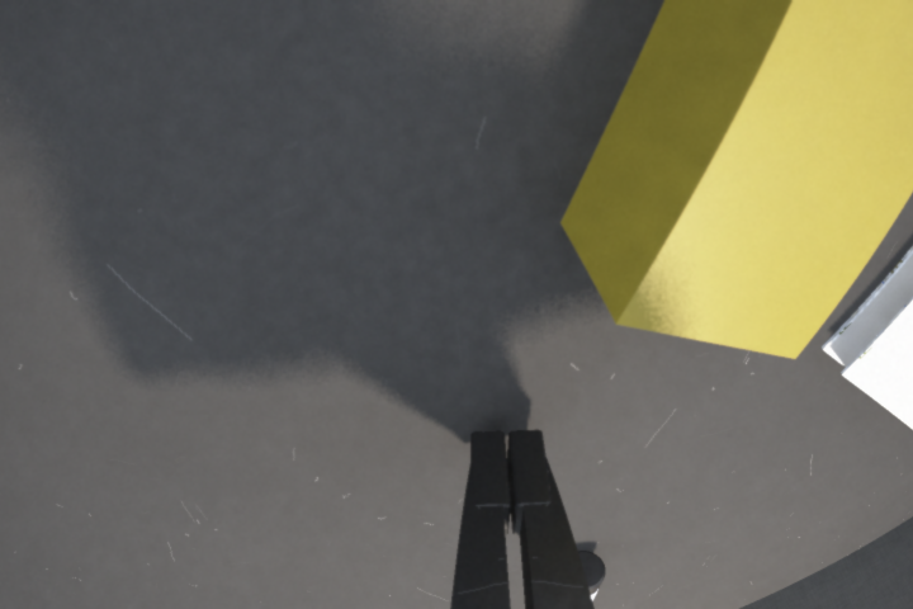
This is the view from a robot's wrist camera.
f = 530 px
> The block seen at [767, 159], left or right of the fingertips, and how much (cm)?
For the block seen at [767, 159]: 3.0cm right.
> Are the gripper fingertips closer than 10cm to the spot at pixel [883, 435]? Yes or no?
no
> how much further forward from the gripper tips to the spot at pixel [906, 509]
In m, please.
0.066m or so.
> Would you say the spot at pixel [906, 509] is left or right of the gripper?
right
